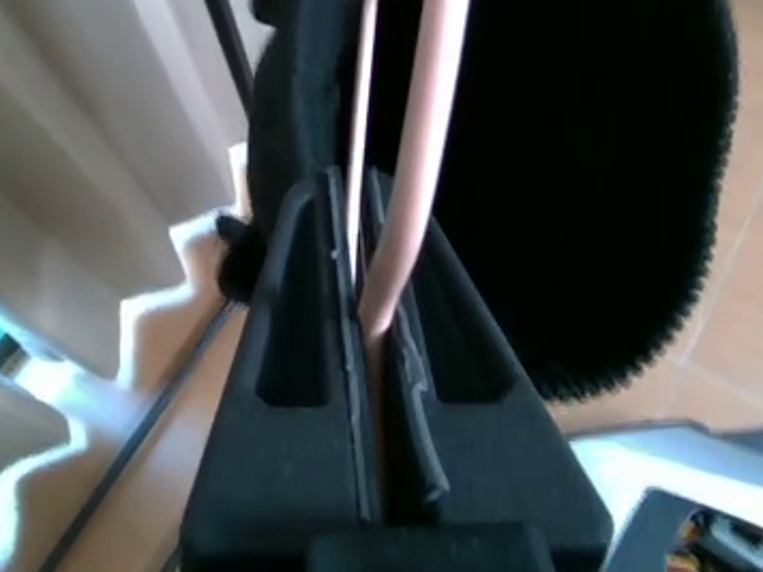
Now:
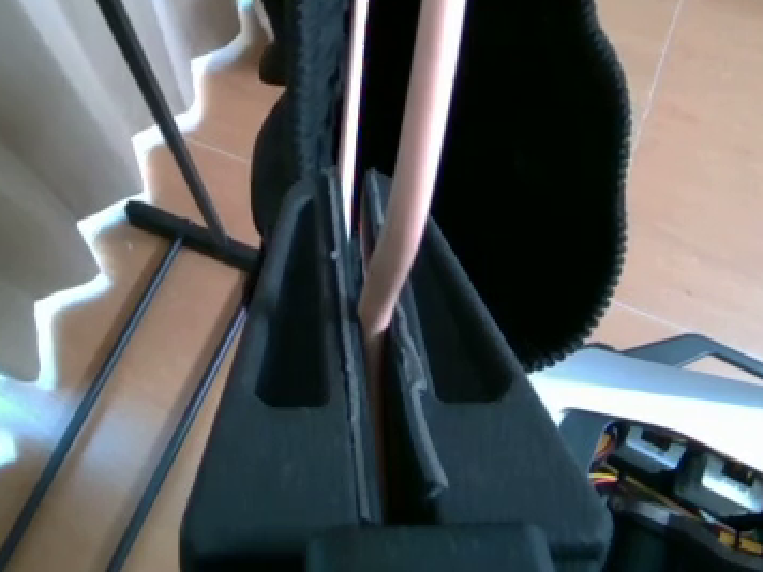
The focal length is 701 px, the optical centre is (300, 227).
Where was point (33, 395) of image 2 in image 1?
[109, 391]
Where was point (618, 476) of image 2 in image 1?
[699, 566]
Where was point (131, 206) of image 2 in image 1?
[222, 219]
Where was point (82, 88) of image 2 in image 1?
[188, 100]
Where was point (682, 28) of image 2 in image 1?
out of view
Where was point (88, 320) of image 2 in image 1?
[170, 326]
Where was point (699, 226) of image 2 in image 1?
out of view
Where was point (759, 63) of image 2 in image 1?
out of view
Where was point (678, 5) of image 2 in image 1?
out of view
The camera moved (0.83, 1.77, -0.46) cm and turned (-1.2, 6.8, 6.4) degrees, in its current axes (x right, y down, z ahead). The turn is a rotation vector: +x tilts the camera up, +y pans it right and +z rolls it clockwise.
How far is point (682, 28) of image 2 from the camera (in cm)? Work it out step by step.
Match in image 1: out of view, so can't triangulate
Estimated depth ≈ 134.0 cm
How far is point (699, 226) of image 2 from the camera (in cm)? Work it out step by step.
Match in image 1: out of view, so can't triangulate
Estimated depth ≈ 116.5 cm
